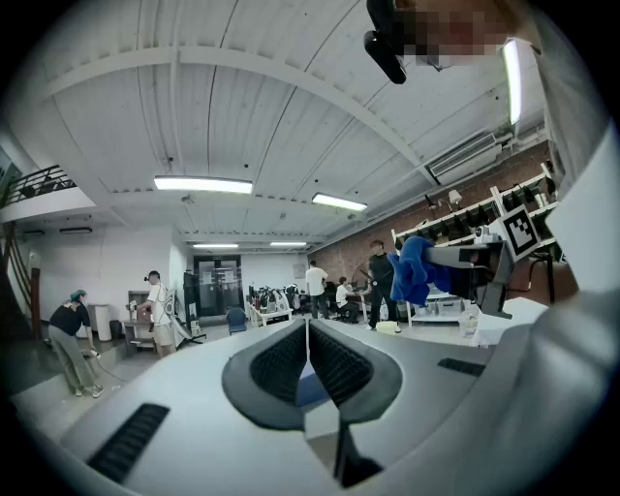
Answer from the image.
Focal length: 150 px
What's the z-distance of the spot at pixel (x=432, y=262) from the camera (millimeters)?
about 187 millimeters

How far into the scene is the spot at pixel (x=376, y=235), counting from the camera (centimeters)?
about 385.3 centimeters

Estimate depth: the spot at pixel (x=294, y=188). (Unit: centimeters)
about 249.5 centimeters

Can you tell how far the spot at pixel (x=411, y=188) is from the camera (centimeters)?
about 277.2 centimeters

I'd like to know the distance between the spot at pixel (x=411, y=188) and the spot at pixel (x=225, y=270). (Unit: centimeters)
about 626.6 centimeters

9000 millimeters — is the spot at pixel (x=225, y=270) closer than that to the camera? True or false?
true

